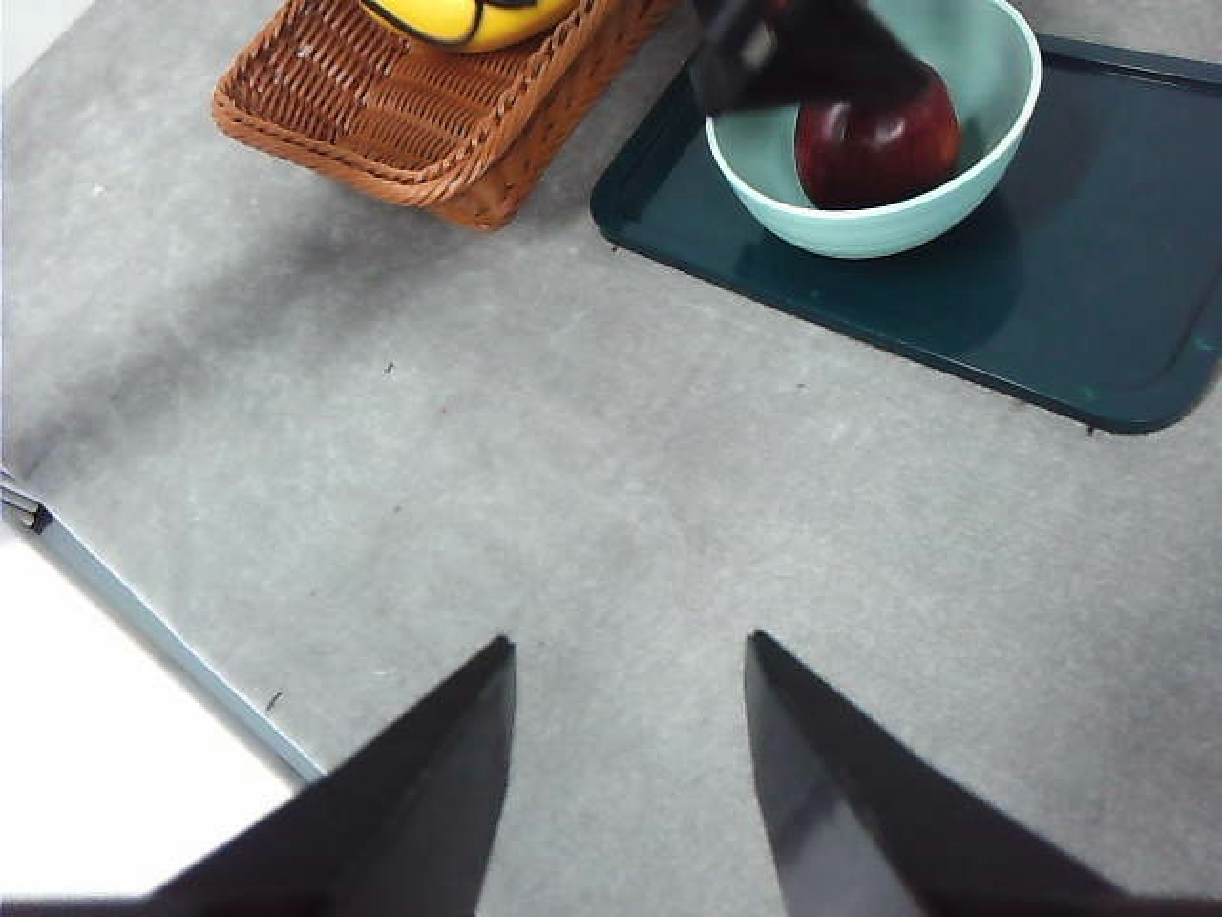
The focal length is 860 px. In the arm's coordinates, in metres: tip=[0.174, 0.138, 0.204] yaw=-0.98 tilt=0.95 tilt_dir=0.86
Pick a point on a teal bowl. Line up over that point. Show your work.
Teal bowl: pixel (978, 42)
Going straight down, the gripper lands at: (826, 827)
Gap right in the image: about 0.094 m
Gap up in the image: about 0.268 m
Image right, in the arm's axes = (cos(yaw), sin(yaw)) = (cos(-0.98), sin(-0.98)) = (0.557, -0.830)
Image up, in the arm's axes = (-sin(yaw), cos(yaw)) = (0.830, 0.557)
Move = gap right * image right + gap up * image up = 0.094 * (0.557, -0.830) + 0.268 * (0.830, 0.557) = (0.275, 0.071) m
New position = tip + move = (0.174, 0.138) + (0.275, 0.071) = (0.449, 0.209) m
Length of the move = sqrt(0.275^2 + 0.071^2) = 0.284 m
Lined up before moving (within 0.02 m)? 0.284 >= 0.02, so no
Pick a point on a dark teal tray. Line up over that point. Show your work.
Dark teal tray: pixel (1072, 297)
Going straight down, the gripper lands at: (826, 827)
Gap right in the image: about 0.111 m
Gap up in the image: about 0.177 m
Image right, in the arm's axes = (cos(yaw), sin(yaw)) = (cos(-0.98), sin(-0.98)) = (0.557, -0.830)
Image up, in the arm's axes = (-sin(yaw), cos(yaw)) = (0.830, 0.557)
Move = gap right * image right + gap up * image up = 0.111 * (0.557, -0.830) + 0.177 * (0.830, 0.557) = (0.209, 0.006) m
New position = tip + move = (0.174, 0.138) + (0.209, 0.006) = (0.383, 0.144) m
Length of the move = sqrt(0.209^2 + 0.006^2) = 0.209 m
Lined up before moving (within 0.02 m)? 0.209 >= 0.02, so no
